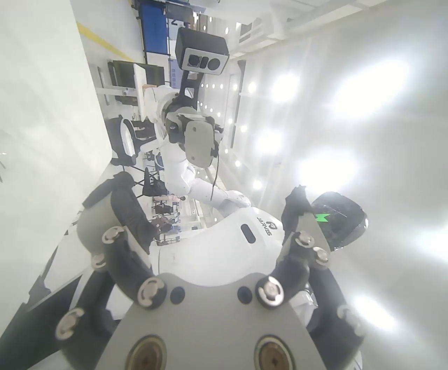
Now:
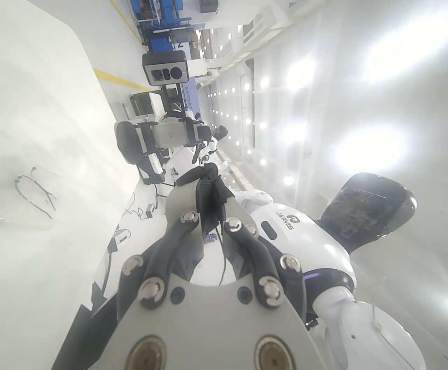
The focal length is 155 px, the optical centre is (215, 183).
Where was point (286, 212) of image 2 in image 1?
[264, 217]
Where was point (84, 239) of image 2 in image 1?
[38, 223]
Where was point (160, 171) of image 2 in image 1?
[132, 153]
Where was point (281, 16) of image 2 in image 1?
[278, 28]
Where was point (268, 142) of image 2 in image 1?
[246, 146]
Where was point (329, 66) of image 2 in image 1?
[310, 88]
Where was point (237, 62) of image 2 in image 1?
[229, 59]
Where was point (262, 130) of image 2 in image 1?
[242, 133]
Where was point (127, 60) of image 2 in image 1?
[110, 18]
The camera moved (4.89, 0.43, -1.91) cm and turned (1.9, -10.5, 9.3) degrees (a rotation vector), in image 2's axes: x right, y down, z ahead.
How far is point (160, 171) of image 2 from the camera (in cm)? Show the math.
In image 1: (132, 153)
Lens distortion: small
Corrected for the turn = (132, 153) rotated by (-1.9, 10.5, -9.3) degrees = (163, 171)
Shift in x = 163 − 160 = 3 px, too small to triangulate
Depth by eye ≈ 258.5 cm
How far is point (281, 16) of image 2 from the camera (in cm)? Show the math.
In image 1: (278, 28)
Lens distortion: small
Corrected for the turn = (278, 28) rotated by (-1.9, 10.5, -9.3) degrees = (283, 16)
Shift in x = 283 − 281 = 2 px, too small to triangulate
Depth by eye ≈ 415.6 cm
